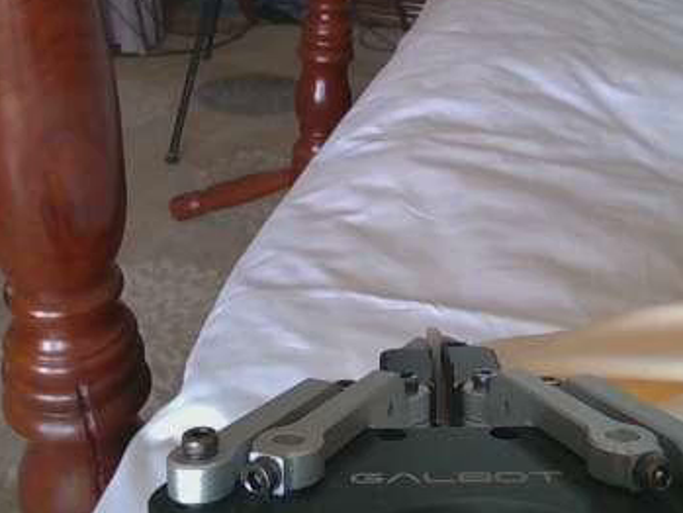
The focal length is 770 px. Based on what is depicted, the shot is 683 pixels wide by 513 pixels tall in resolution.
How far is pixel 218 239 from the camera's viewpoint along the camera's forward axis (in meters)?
1.636

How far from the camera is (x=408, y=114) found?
61.9 centimetres

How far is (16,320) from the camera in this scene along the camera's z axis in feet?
1.765

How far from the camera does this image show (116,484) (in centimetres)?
30.9

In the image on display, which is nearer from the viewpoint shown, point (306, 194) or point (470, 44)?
point (306, 194)

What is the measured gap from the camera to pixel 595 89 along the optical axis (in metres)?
0.684

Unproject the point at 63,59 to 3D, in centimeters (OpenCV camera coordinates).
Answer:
(-16.0, -11.4, 44.5)

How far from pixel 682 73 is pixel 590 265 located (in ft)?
1.283

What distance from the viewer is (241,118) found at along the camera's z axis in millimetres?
2202

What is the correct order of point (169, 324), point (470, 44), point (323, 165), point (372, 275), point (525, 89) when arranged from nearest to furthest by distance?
point (372, 275)
point (323, 165)
point (525, 89)
point (470, 44)
point (169, 324)

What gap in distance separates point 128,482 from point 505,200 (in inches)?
11.07

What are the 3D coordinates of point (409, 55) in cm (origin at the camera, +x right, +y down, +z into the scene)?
(7.0, -20.4, 76.6)

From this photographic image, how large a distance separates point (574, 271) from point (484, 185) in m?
0.102

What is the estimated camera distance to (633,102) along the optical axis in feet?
2.187

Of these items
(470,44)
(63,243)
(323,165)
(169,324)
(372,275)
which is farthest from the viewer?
(169,324)

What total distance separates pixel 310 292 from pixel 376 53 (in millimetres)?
2522

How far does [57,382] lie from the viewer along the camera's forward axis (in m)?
0.548

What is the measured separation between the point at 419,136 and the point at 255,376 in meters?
0.289

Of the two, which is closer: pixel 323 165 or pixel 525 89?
pixel 323 165

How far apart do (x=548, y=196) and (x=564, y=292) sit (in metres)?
0.111

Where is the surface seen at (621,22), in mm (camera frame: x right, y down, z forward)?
(350, -291, 919)

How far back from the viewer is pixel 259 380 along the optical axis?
33.8 cm

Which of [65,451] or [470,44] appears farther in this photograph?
[470,44]
